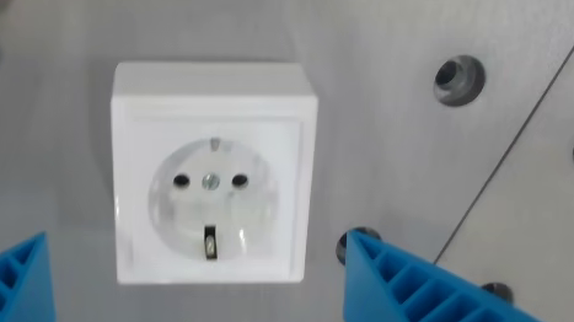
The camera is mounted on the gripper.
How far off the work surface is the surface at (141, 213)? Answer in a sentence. Its height is 0.049 m.
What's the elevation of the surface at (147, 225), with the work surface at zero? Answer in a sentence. It's 0.050 m up.
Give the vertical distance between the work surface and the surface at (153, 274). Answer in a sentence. It's 0.050 m up.
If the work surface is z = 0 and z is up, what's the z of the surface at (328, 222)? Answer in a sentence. Its height is 0.000 m.
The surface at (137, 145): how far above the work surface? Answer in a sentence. It's 0.048 m up.
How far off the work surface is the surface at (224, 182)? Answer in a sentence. It's 0.034 m up.
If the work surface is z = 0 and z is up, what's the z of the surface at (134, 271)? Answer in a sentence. Its height is 0.050 m.
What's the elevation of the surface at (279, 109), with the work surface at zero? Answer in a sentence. Its height is 0.047 m.
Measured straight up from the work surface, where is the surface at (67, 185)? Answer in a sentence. Its height is 0.000 m.
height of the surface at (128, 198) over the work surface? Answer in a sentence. Its height is 0.048 m.
